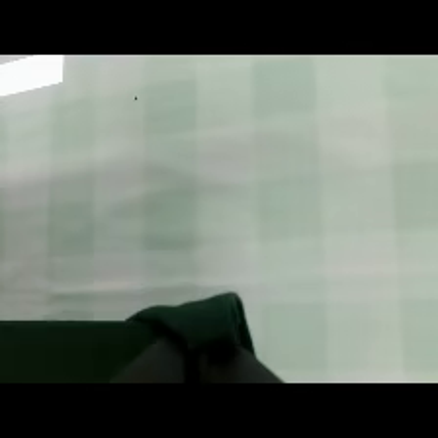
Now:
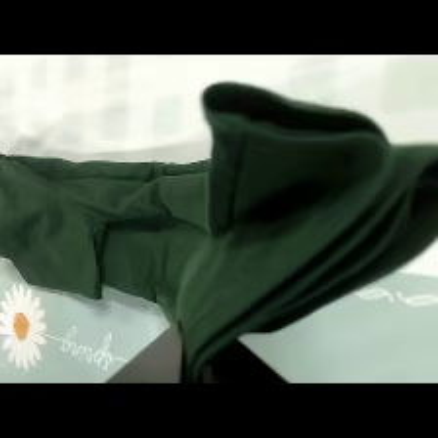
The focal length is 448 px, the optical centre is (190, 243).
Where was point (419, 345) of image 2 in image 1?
out of view
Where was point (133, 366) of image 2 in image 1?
on the gripper
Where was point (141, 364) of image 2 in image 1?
on the gripper
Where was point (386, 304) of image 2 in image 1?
out of view
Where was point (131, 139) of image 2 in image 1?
out of view
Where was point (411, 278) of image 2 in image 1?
out of view
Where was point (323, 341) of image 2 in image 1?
out of view
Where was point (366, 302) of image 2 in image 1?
out of view
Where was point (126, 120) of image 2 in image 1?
out of view
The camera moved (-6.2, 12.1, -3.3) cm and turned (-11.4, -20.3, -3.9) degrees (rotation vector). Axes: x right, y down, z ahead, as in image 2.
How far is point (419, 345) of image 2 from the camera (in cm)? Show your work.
Same point in image 1: out of view, so can't triangulate
Estimated depth ~ 32.1 cm
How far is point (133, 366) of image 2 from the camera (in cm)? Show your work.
Same point in image 1: it moves with the camera, so can't triangulate
Estimated depth ~ 14.0 cm
